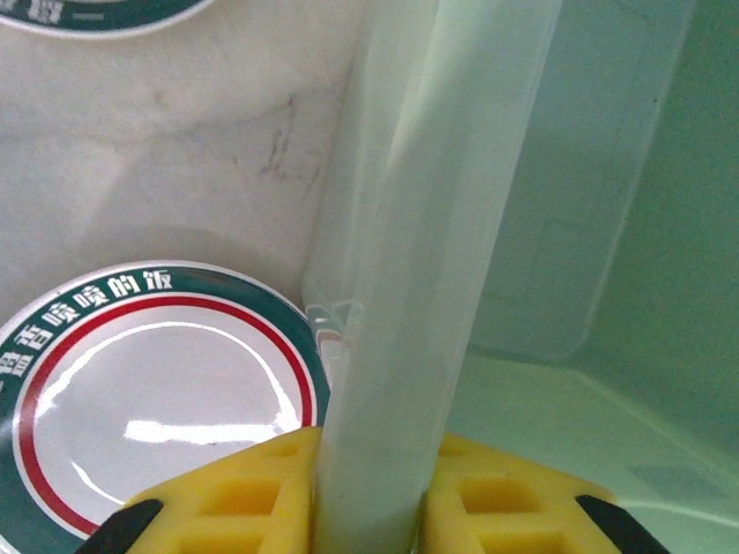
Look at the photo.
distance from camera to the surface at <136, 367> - 23.5 centimeters
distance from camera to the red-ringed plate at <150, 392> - 23.9 centimeters
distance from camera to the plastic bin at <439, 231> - 6.2 centimeters
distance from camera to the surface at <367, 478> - 6.2 centimeters
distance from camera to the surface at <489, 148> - 6.1 centimeters
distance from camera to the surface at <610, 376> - 28.1 centimeters
